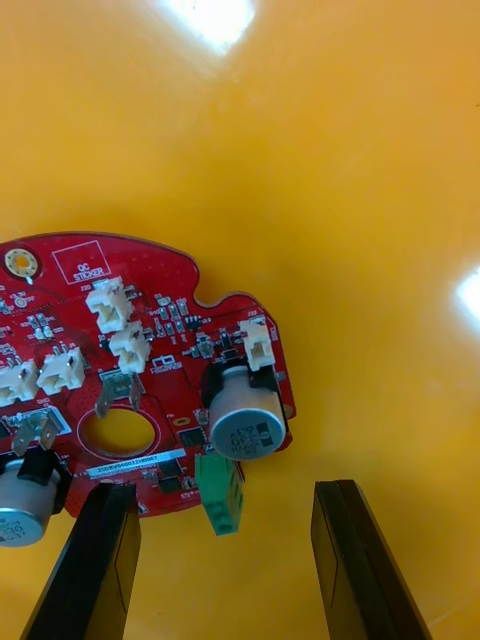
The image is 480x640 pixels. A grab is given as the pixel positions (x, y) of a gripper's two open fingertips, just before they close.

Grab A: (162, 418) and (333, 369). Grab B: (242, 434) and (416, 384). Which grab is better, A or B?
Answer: A

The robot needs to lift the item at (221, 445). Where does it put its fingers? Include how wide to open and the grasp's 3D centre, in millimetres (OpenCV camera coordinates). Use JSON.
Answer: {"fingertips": [[151, 407], [335, 359]], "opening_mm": 44, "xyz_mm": [3, 17, 90]}

